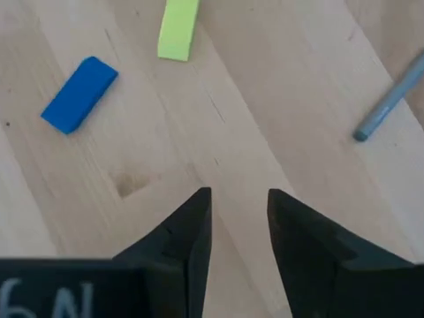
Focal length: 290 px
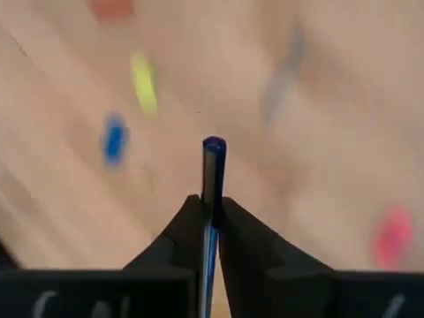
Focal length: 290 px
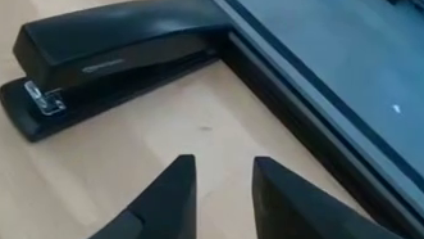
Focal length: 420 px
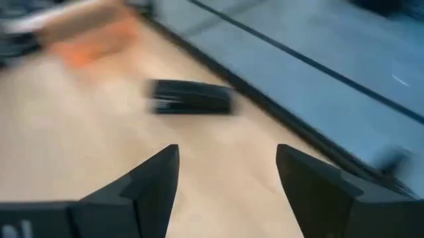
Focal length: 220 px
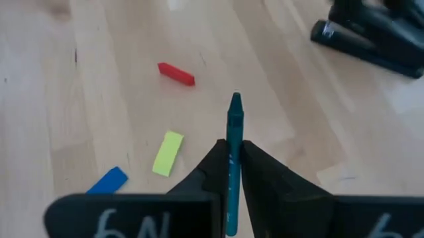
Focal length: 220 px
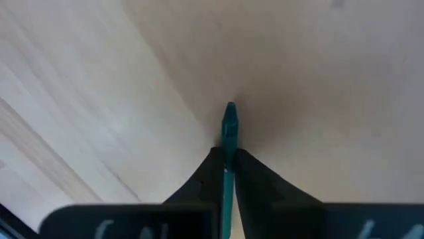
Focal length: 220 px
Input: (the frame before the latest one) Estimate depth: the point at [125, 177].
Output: 9.3in.
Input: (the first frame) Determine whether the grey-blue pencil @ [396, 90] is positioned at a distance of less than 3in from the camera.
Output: No.
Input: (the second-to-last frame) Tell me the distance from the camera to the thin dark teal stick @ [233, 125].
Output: 4.0in.
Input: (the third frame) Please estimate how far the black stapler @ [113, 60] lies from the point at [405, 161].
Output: 69.1in.
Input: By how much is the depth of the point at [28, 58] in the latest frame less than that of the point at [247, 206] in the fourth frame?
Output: 7.4in.
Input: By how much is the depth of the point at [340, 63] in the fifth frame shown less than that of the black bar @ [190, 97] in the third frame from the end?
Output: 2.4in.
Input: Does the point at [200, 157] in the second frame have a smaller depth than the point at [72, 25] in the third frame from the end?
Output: Yes.
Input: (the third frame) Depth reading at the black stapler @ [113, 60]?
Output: 8.4in.
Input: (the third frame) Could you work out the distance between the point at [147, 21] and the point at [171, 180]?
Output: 6.3in.
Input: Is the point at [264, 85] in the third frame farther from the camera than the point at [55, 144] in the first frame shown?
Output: Yes.
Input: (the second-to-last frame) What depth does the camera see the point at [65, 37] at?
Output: 11.8in.
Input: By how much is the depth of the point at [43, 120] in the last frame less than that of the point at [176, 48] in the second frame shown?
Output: 7.9in.
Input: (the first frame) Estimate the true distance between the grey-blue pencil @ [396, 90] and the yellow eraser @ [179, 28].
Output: 5.6in.
